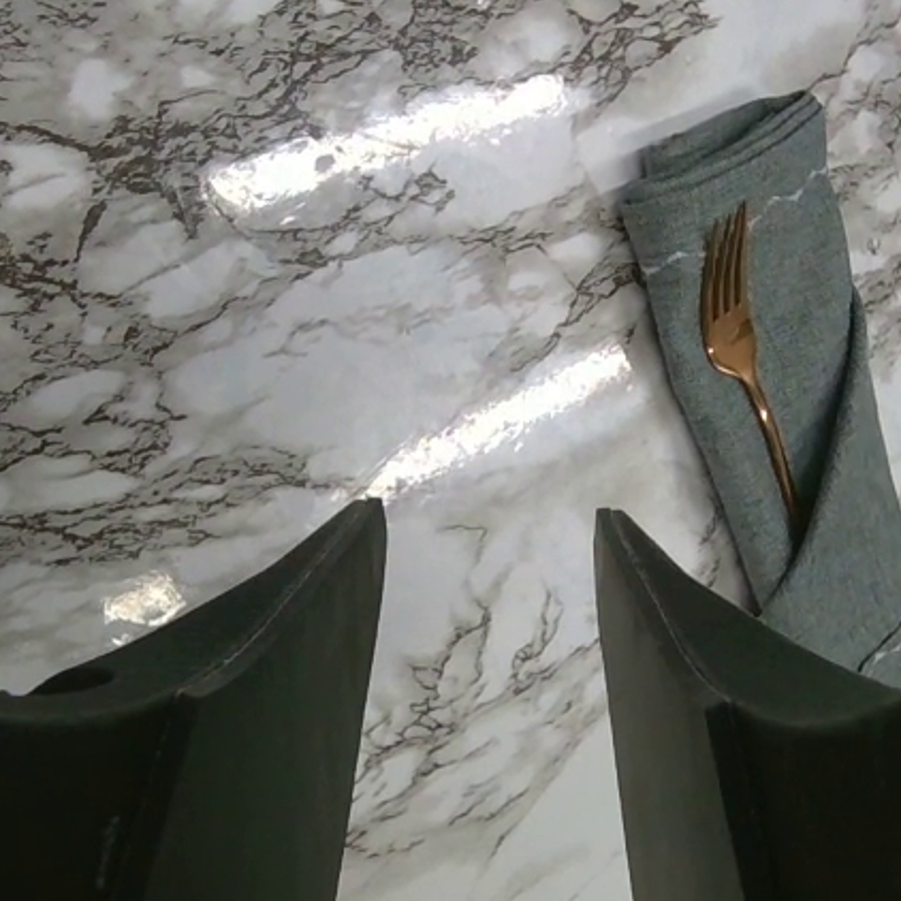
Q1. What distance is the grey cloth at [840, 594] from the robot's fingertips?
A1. ~22cm.

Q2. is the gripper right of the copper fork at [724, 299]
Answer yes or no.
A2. No.

